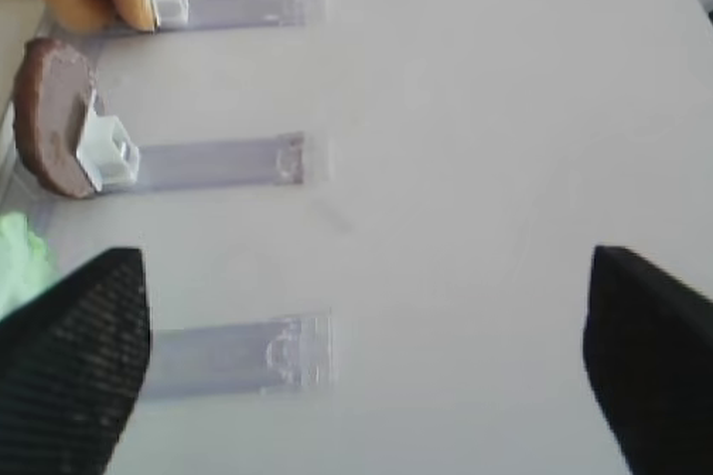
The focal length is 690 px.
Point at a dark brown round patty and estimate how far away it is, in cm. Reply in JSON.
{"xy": [55, 78], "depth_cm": 36.6}
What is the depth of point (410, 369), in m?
0.337
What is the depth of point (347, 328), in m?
0.352
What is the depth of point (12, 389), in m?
0.079
